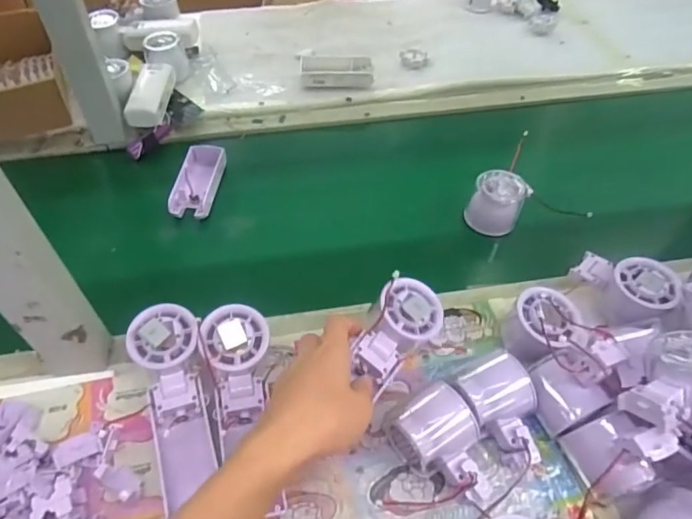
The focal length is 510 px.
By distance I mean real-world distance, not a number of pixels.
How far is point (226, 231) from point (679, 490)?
1.590 ft

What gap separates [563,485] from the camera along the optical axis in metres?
0.43

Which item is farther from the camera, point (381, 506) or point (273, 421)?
point (381, 506)

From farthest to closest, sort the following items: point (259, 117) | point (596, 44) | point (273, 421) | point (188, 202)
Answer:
1. point (596, 44)
2. point (259, 117)
3. point (188, 202)
4. point (273, 421)

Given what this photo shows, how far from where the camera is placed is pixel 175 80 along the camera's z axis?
71.6cm

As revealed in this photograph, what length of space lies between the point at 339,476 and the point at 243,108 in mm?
510

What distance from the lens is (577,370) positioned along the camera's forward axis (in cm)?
40.6

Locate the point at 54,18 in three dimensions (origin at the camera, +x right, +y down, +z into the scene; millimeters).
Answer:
(-309, -254, 521)

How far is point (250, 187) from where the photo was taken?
0.62 m

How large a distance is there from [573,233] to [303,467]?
42.04 inches

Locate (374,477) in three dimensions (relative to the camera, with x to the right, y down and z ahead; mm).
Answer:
(23, 177, 416)

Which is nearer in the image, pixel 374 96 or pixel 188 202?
pixel 188 202

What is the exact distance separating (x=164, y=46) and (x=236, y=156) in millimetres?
208

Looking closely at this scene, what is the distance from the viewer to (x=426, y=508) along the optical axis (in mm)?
406

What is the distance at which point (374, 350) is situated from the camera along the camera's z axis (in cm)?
43.5

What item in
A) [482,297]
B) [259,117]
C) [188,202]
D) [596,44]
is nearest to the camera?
[482,297]

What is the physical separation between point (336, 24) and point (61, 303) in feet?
2.20

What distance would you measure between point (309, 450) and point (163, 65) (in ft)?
1.90

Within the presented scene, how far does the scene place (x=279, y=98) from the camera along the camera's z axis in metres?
0.72

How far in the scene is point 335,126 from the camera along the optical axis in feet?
2.31

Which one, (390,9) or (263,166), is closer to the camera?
(263,166)

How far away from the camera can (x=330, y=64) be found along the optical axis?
73.7 cm

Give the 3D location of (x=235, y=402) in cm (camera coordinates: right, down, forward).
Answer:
(-9.1, 11.8, 41.4)
